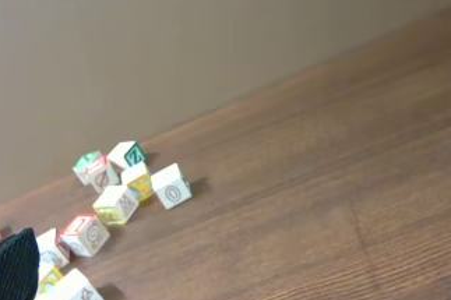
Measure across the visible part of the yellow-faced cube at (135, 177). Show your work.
Real span ≈ 4.1 cm
Opposite edges: (130, 166), (146, 199)
Apparent span = √((146 − 130)² + (199 − 166)²) = 37 px
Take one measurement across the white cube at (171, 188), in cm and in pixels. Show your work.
Real span ≈ 3.9 cm
Opposite edges: (162, 169), (179, 203)
Apparent span = √((179 − 162)² + (203 − 169)²) = 38 px
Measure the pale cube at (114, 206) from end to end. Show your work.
Real span ≈ 4.2 cm
Opposite edges: (102, 220), (130, 191)
Apparent span = √((130 − 102)² + (220 − 191)²) = 40 px
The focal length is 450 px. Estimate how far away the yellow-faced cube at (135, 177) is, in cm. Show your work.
Distance from the camera = focal length × real span / apparent span = 450 × 4.1 / 37 = 49.9 cm
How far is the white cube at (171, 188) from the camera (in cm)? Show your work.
Distance from the camera = focal length × real span / apparent span = 450 × 3.9 / 38 = 46.2 cm
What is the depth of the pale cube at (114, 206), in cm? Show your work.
Distance from the camera = focal length × real span / apparent span = 450 × 4.2 / 40 = 47.2 cm
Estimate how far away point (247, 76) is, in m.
0.632
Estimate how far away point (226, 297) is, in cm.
33.4
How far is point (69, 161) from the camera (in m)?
0.655
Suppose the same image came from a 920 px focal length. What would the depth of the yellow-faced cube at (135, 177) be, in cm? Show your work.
Distance from the camera = focal length × real span / apparent span = 920 × 4.1 / 37 = 101.9 cm
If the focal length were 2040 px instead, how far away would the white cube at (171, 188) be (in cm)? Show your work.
Distance from the camera = focal length × real span / apparent span = 2040 × 3.9 / 38 = 209.4 cm
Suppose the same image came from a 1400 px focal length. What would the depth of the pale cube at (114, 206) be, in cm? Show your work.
Distance from the camera = focal length × real span / apparent span = 1400 × 4.2 / 40 = 147.0 cm
